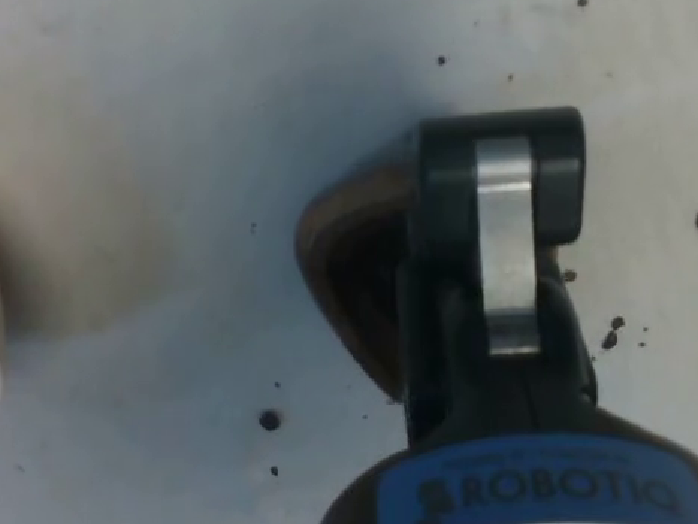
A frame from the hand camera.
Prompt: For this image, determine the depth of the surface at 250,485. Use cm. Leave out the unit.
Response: 39.3

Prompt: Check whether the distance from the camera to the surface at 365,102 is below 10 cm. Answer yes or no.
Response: No

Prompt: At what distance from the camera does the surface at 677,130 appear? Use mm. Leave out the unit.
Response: 269

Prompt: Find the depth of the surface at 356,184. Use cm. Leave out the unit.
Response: 27.0

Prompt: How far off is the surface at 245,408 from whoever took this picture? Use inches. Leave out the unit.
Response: 14.0

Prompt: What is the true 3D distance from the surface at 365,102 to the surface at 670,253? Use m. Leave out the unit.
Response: 0.117

